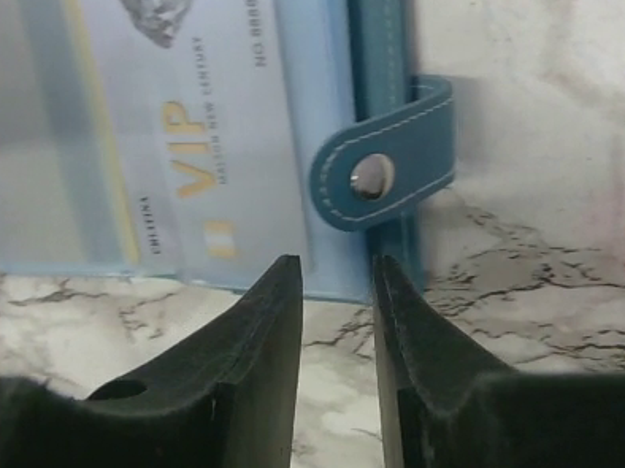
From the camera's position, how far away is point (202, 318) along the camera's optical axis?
0.691 feet

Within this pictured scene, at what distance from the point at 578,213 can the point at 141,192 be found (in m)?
0.12

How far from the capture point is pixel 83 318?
0.23 meters

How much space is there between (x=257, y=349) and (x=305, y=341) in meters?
0.10

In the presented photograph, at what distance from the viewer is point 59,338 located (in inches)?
9.57

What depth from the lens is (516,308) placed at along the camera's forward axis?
16.5 centimetres

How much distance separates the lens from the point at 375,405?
7.81 inches

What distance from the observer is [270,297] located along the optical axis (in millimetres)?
118

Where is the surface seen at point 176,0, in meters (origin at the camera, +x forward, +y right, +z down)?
(0.150, -0.033, -0.057)

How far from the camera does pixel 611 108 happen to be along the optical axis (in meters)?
0.14

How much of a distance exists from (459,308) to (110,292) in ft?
0.40

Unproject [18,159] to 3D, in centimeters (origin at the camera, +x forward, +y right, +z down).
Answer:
(19.3, -8.9, -2.3)

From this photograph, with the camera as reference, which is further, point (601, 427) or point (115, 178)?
point (115, 178)

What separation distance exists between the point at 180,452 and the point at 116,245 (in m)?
0.14

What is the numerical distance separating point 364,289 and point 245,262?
0.03 meters

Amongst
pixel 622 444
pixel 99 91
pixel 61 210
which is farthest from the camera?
pixel 61 210

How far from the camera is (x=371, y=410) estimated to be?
0.655 feet

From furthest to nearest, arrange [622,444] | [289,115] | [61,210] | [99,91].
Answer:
1. [61,210]
2. [99,91]
3. [289,115]
4. [622,444]

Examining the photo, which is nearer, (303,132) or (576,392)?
(576,392)

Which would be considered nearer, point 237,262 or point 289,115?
point 289,115

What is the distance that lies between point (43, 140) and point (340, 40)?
0.10m

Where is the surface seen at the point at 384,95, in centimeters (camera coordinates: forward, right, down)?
(14.6, 1.7, -3.3)

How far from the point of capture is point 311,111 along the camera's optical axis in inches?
5.85
